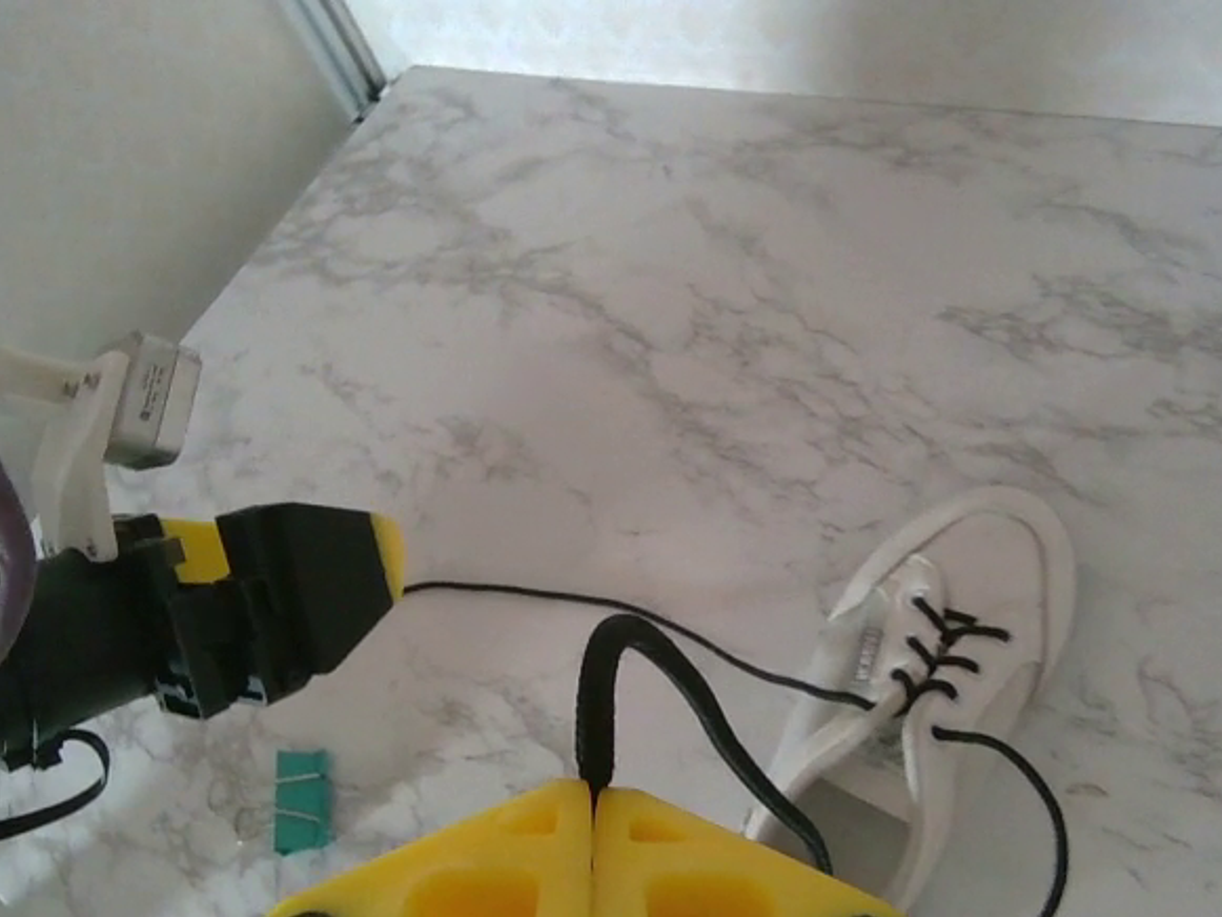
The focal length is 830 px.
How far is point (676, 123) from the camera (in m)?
0.618
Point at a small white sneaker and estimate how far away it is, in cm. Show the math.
Location: (947, 632)
Opposite edges: (830, 623), (1011, 731)
Span in pixels = √((1011 - 830)² + (731 - 623)²) = 211 px
Actual span ≈ 8.1 cm
Depth = focal length · actual span / span in pixels = 830 · 8.1 / 211 = 31.9 cm
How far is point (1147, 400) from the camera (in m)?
0.406
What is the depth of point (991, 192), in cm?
49.7
